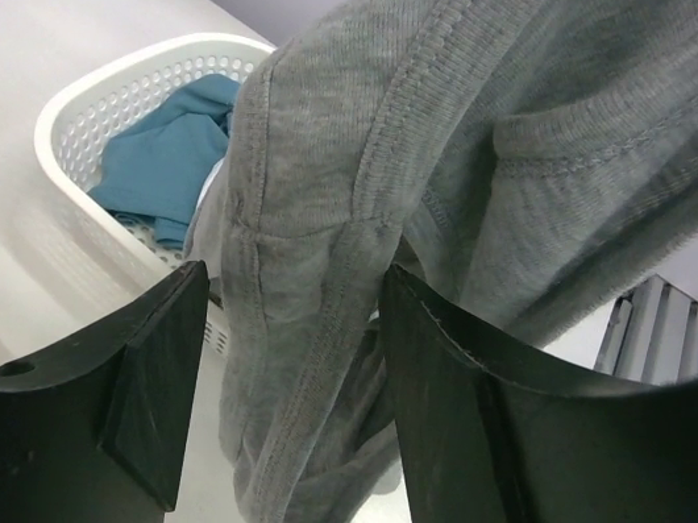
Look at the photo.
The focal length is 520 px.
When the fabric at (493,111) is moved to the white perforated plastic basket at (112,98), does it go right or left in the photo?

Left.

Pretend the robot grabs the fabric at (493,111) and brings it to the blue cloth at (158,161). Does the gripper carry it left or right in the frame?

Left.

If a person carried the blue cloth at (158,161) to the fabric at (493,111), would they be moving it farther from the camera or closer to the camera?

Closer.

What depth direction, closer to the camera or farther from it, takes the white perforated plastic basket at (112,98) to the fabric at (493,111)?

Closer.

